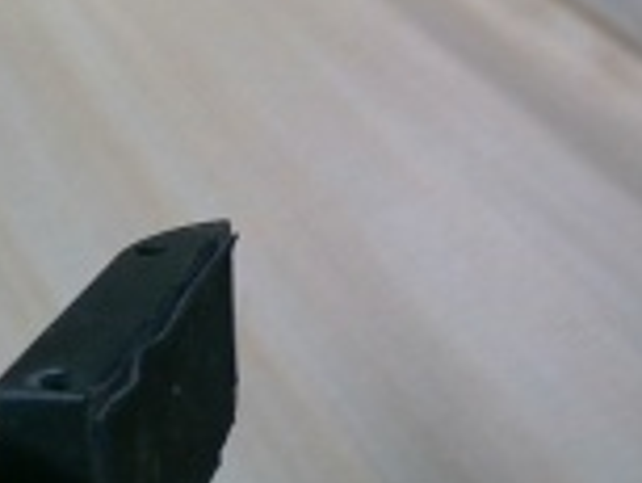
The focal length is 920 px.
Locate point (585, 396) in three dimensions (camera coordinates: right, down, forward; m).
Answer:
(0.048, 0.028, 0.162)

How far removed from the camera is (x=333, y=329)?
179 mm

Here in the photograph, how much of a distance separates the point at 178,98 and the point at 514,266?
0.091 metres

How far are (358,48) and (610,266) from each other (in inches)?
3.26

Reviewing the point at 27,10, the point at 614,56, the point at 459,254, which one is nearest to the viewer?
the point at 459,254

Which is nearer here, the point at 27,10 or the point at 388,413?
the point at 388,413

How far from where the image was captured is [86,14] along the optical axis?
9.51 inches

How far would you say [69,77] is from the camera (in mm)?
229

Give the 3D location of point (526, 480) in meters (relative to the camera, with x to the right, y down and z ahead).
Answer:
(0.036, 0.042, 0.156)

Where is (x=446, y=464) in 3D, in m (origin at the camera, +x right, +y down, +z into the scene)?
(0.023, 0.039, 0.160)

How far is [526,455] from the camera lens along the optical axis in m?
0.159

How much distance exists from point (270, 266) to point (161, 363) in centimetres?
11.2

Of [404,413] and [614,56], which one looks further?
[614,56]

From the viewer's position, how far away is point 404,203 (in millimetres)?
193

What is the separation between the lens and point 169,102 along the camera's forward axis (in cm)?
21.9

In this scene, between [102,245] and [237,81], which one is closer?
[102,245]

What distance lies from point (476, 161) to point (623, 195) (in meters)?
0.032

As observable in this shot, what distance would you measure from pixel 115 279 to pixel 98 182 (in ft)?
0.414

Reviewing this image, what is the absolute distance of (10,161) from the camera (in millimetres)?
217

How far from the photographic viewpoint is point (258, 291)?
0.187 meters

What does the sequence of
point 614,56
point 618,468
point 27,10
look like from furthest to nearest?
point 27,10
point 614,56
point 618,468

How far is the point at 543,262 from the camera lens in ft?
0.587
